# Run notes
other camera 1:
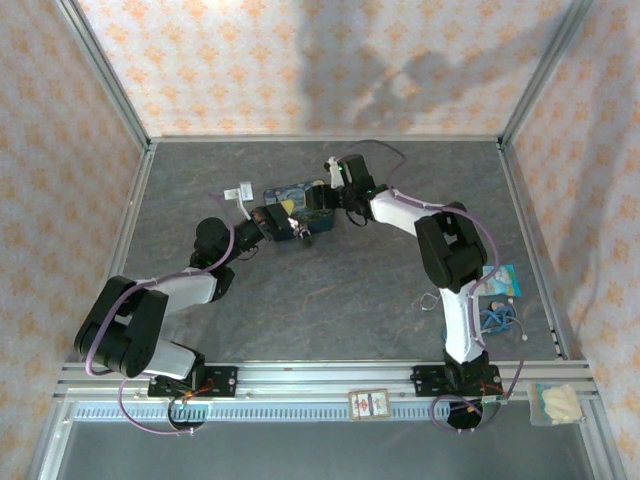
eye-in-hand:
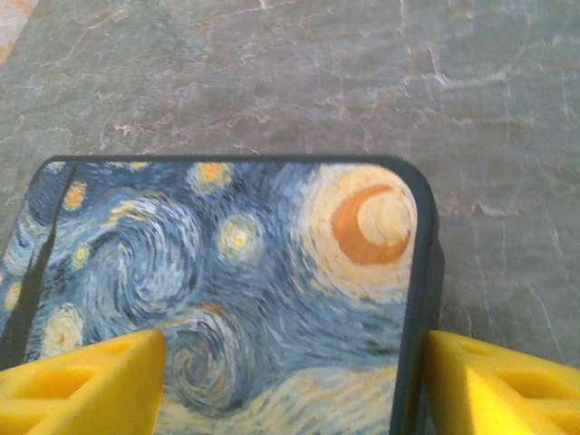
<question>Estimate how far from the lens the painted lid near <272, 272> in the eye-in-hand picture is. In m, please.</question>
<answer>0.092 metres</answer>
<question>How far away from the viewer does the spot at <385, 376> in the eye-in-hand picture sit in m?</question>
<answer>0.073 metres</answer>
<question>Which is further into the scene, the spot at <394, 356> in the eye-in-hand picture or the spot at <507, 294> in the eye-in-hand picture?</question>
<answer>the spot at <507, 294> in the eye-in-hand picture</answer>
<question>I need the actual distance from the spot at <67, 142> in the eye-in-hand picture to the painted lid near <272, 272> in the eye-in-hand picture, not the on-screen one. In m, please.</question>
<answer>0.295 metres</answer>
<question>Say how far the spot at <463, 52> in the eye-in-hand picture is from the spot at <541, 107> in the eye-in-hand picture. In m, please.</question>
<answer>0.045 metres</answer>
